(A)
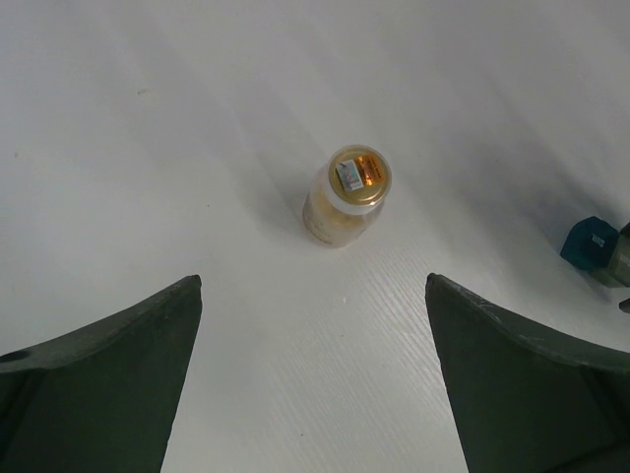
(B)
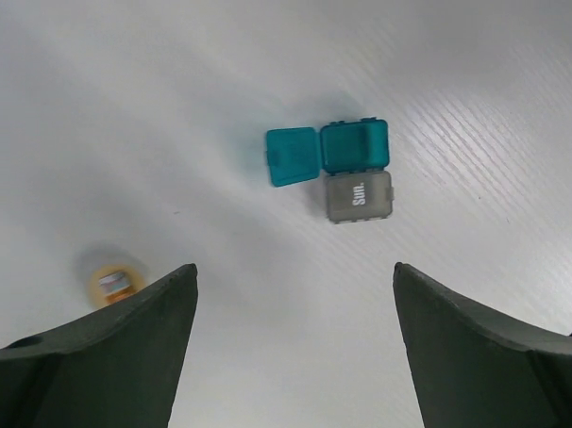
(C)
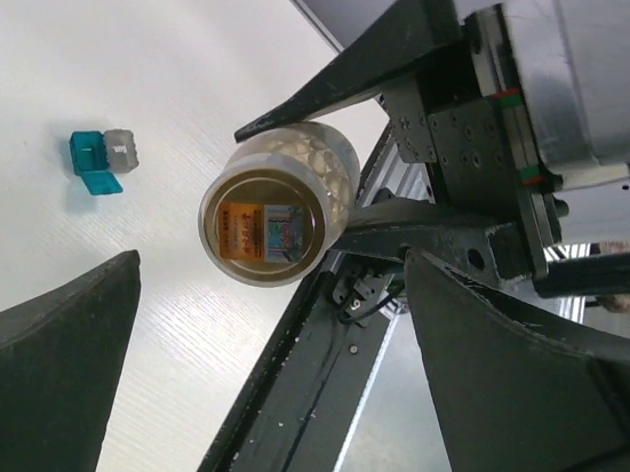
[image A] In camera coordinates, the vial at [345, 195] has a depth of 0.222 metres.
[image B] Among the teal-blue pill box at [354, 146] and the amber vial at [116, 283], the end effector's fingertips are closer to the teal-blue pill box.
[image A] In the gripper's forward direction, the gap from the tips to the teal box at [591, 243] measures 0.117 metres.
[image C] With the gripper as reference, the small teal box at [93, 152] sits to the left.
